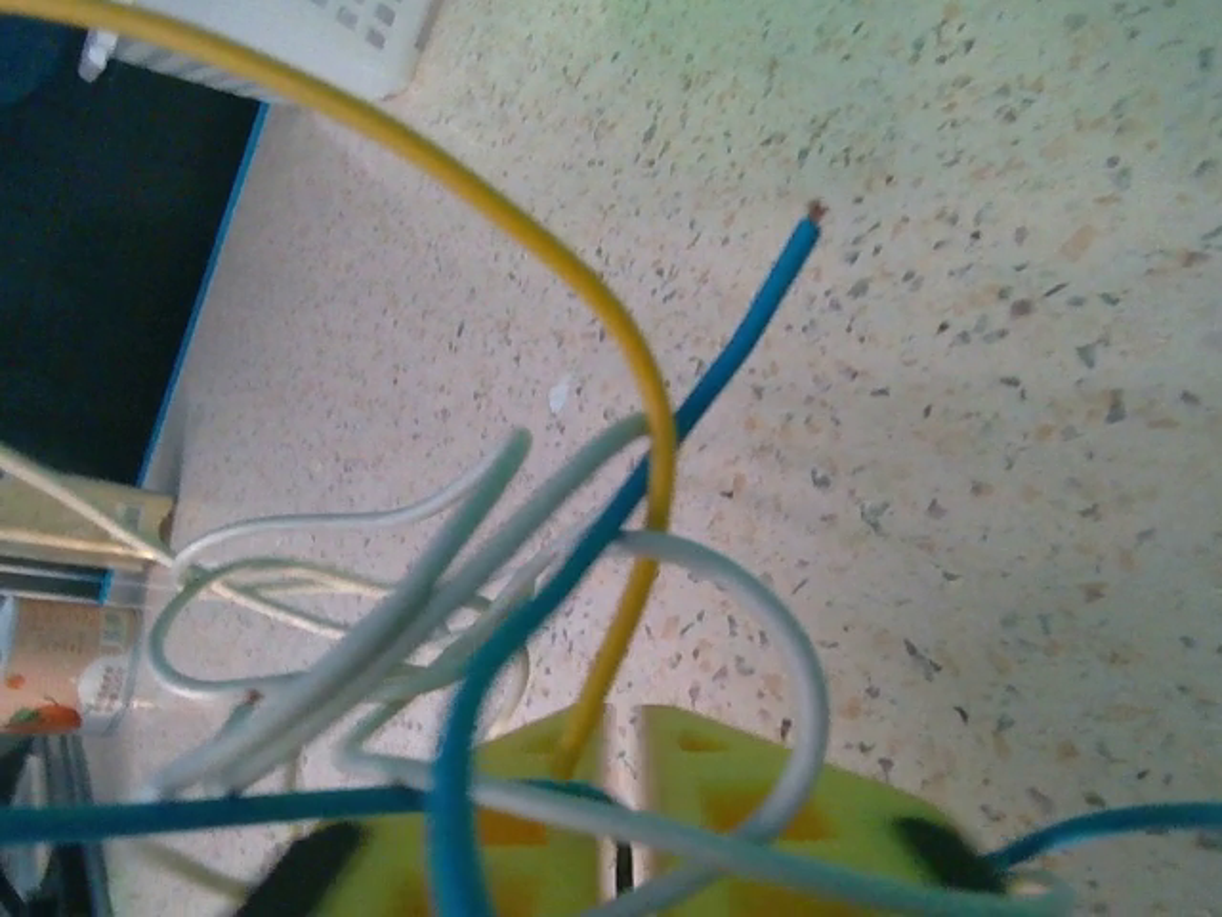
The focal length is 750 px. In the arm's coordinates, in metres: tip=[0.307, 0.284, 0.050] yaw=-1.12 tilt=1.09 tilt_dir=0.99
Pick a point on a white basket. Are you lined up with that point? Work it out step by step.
White basket: at (363, 46)
Going straight down, the gripper lands at: (624, 744)
Offset right in the picture ≈ -0.151 m
Offset up in the picture ≈ 0.274 m
Picture right, in the arm's axes = (cos(yaw), sin(yaw)) = (cos(-1.12), sin(-1.12)) = (0.436, -0.900)
Picture up, in the arm's axes = (-sin(yaw), cos(yaw)) = (0.900, 0.436)
Move = offset right × picture right + offset up × picture up = -0.151 × (0.436, -0.900) + 0.274 × (0.900, 0.436) = (0.181, 0.255) m
Target = tip + move = (0.307, 0.284) + (0.181, 0.255) = (0.488, 0.539) m
Length of the move = √(0.181² + 0.255²) = 0.313 m
Lined up (within 0.02 m)? 0.313 ≥ 0.02, so no
